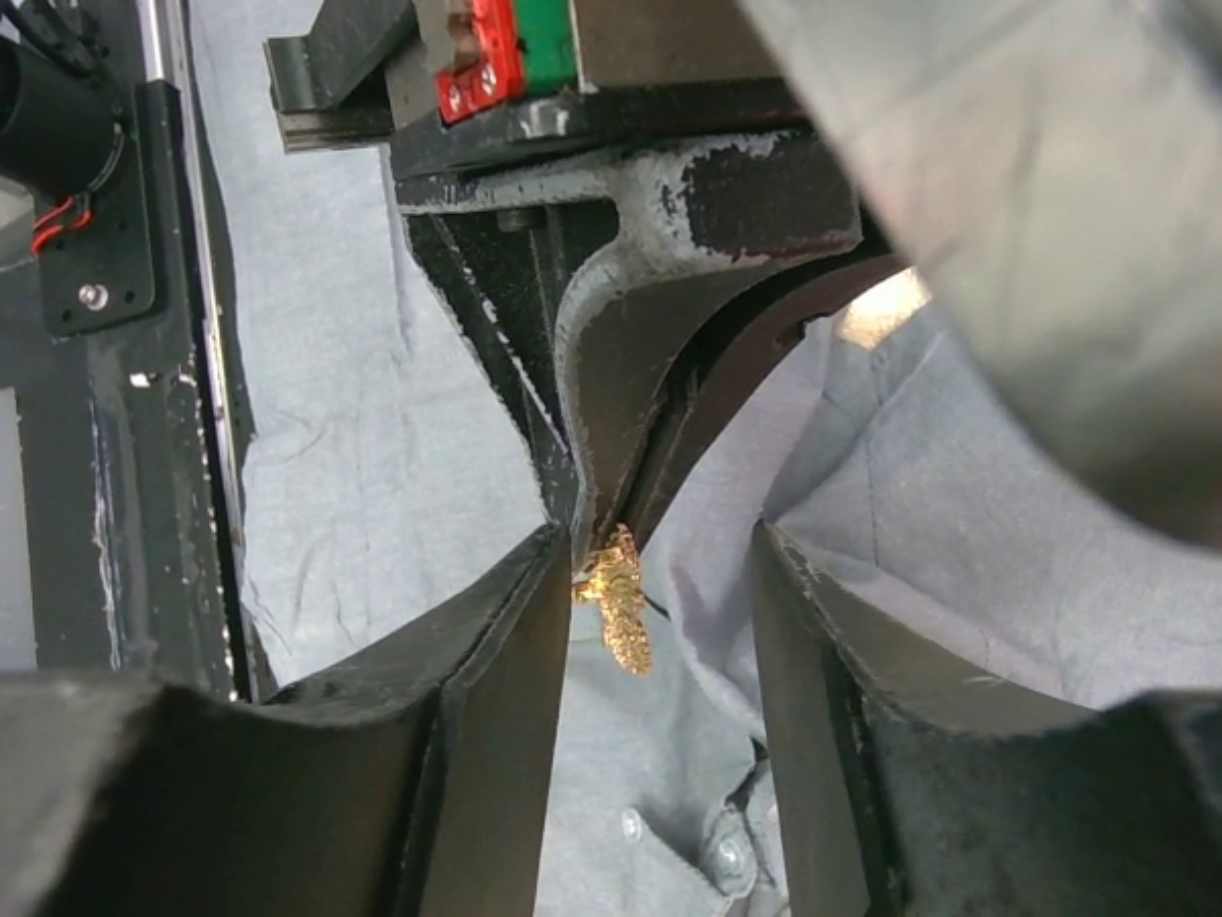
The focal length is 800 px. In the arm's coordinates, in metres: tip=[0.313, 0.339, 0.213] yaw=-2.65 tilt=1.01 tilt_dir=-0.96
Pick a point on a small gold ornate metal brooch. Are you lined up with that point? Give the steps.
Small gold ornate metal brooch: pixel (613, 580)
Going straight down, the gripper lands at: (723, 539)
Offset right in the picture ≈ -0.011 m
Offset up in the picture ≈ -0.009 m
Picture right, in the arm's axes = (cos(yaw), sin(yaw)) = (cos(-2.65), sin(-2.65)) = (-0.882, -0.472)
Picture up, in the arm's axes = (-sin(yaw), cos(yaw)) = (0.472, -0.882)
Move = offset right × picture right + offset up × picture up = -0.011 × (-0.882, -0.472) + (-0.009) × (0.472, -0.882) = (0.005, 0.013) m
Target = tip + move = (0.313, 0.339) + (0.005, 0.013) = (0.318, 0.352) m
Distance to move = √(0.005² + 0.013²) = 0.014 m
Lined up (within 0.02 m)? 0.014 < 0.02, so yes
